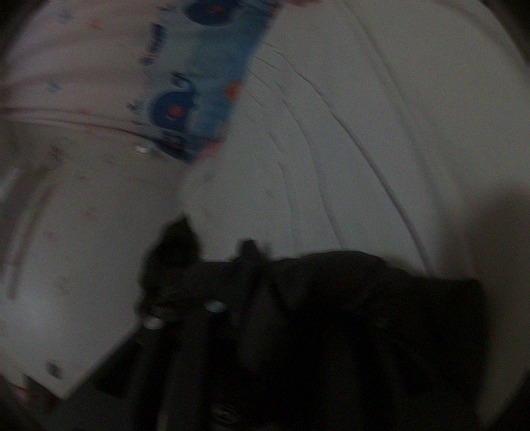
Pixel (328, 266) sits 3 inches from the camera.
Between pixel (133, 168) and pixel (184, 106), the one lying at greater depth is pixel (133, 168).
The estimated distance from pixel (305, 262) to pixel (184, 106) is 37 inches.
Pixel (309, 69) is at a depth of 8 inches.
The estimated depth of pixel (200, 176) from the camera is 36 inches.
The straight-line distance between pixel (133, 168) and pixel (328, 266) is 60 inches.
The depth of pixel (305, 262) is 3 inches.
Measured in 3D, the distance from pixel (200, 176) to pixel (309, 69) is 32 inches.
